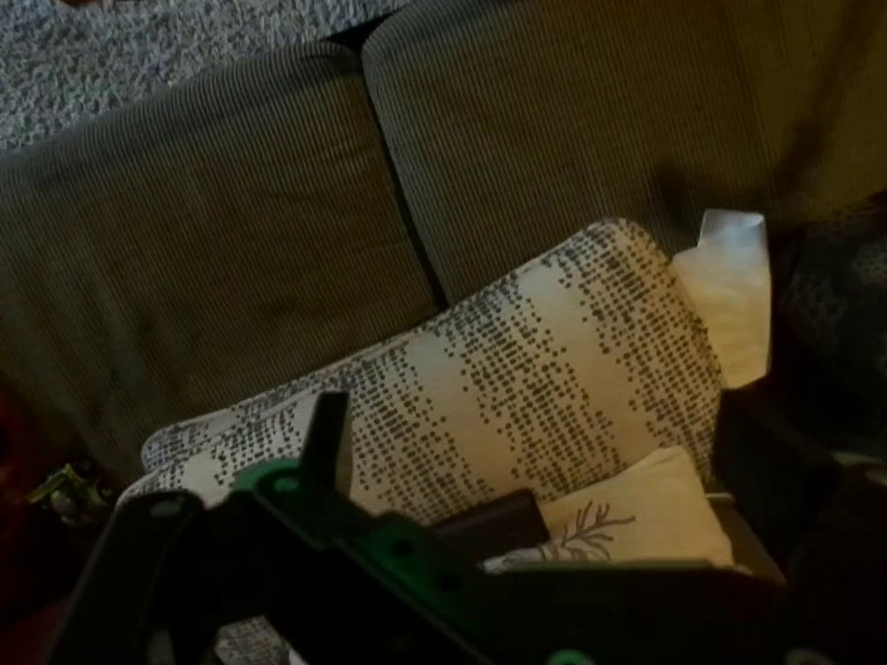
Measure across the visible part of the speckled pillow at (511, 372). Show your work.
Real size ~ 54.4 cm
Edges: (172, 425), (707, 342)
Size in the image = sqrt((707 - 172)**2 + (425 - 342)**2) = 541 px
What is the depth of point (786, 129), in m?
0.683
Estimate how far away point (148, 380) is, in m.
0.743
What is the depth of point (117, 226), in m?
0.707
